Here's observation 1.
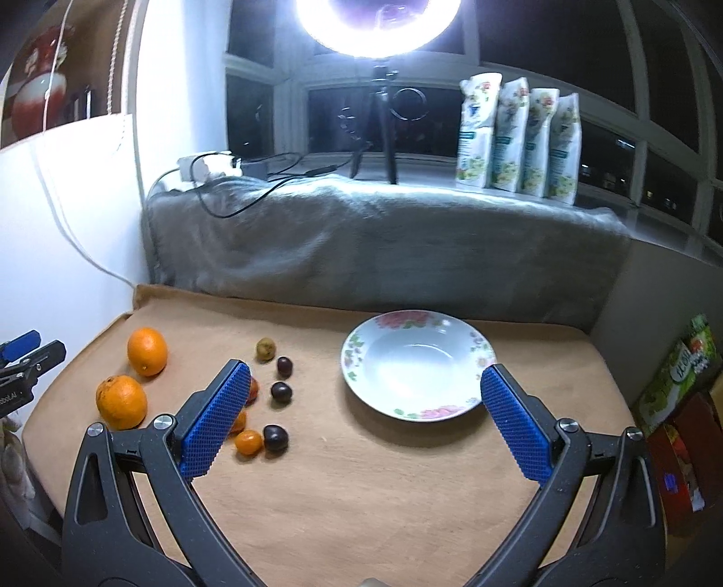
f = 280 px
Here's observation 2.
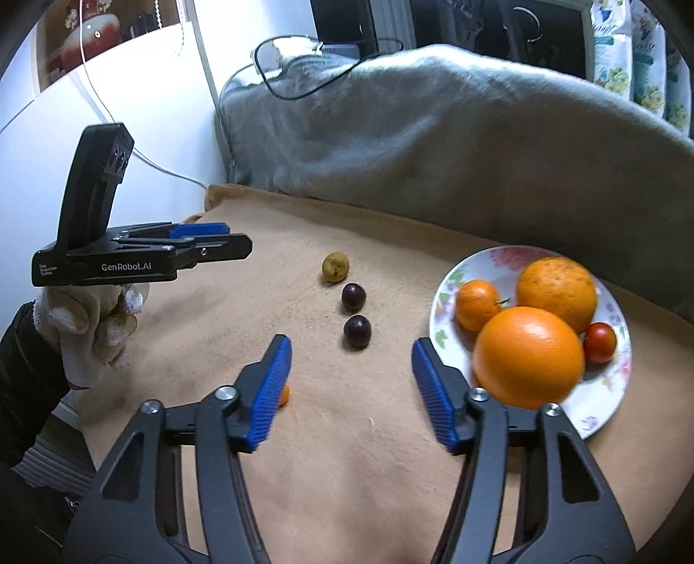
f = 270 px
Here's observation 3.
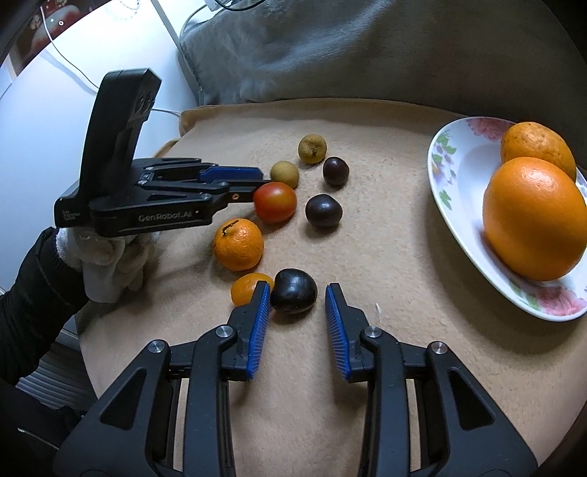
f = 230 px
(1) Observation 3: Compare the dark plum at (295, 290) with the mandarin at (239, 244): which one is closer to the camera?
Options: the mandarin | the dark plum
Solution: the dark plum
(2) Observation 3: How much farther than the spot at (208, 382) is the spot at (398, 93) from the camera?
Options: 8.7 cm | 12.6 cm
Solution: 12.6 cm
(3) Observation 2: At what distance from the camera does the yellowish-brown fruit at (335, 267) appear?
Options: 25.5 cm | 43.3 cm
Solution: 25.5 cm
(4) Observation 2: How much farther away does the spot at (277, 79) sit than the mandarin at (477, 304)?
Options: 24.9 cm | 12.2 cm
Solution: 12.2 cm
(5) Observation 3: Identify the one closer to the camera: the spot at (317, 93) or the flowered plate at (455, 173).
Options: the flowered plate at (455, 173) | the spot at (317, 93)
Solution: the flowered plate at (455, 173)
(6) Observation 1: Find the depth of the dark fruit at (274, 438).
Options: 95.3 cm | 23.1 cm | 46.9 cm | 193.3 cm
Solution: 23.1 cm
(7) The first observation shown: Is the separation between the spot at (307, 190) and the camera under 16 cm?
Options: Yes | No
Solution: No
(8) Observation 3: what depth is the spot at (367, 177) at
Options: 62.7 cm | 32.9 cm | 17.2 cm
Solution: 17.2 cm
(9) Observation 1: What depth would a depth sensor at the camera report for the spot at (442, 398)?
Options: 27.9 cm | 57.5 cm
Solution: 27.9 cm
